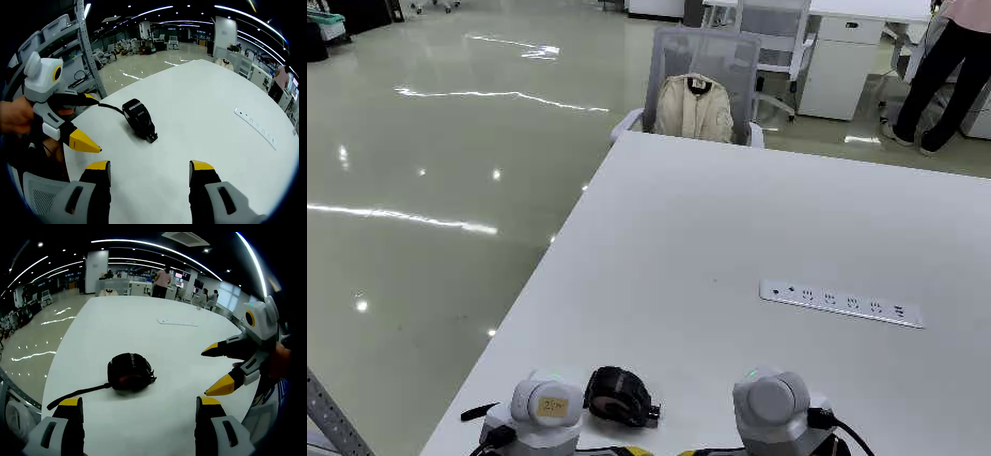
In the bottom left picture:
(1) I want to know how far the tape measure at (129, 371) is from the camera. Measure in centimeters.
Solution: 16.8 cm
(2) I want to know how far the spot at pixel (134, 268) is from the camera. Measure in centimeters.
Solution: 433.7 cm
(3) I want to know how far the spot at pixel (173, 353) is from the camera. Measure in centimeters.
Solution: 33.2 cm
